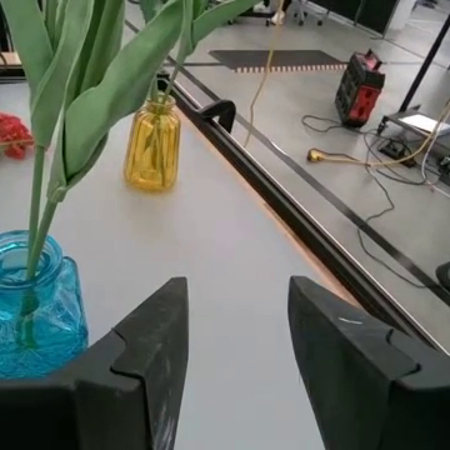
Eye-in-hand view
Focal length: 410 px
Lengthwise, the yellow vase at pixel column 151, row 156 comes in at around 10.8 cm.
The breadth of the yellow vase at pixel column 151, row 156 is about 5.6 cm.
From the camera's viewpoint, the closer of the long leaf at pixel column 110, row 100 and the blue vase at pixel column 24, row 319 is the long leaf.
